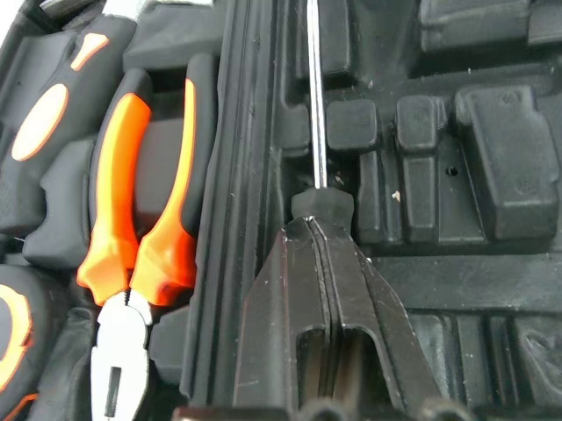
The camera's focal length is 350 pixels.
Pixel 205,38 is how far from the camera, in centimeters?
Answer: 15 cm or so.
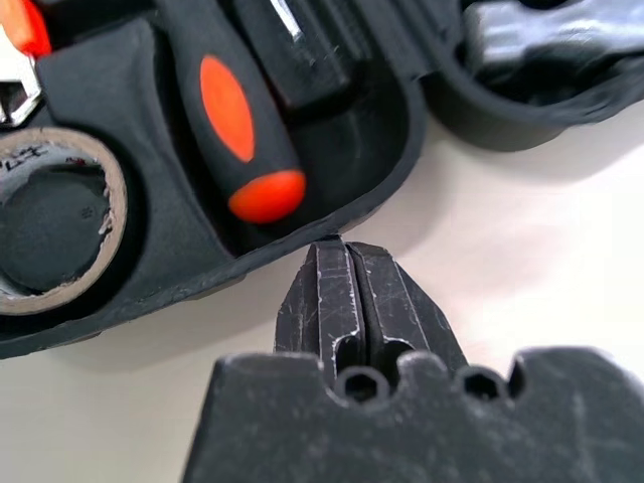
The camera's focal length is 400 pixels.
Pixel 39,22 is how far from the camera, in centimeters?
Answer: 13 cm or so.
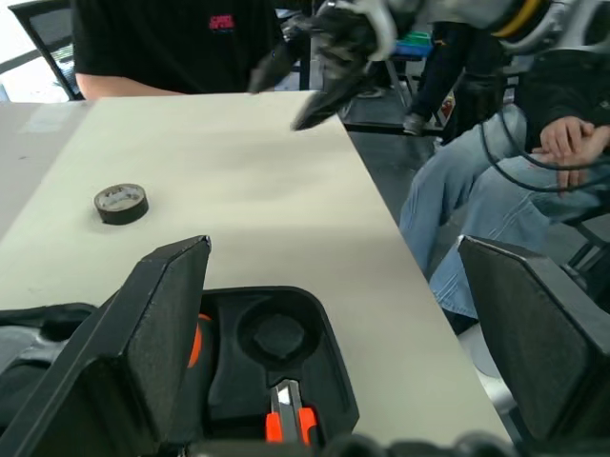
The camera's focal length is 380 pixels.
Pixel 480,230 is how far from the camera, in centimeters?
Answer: 85 cm or so.
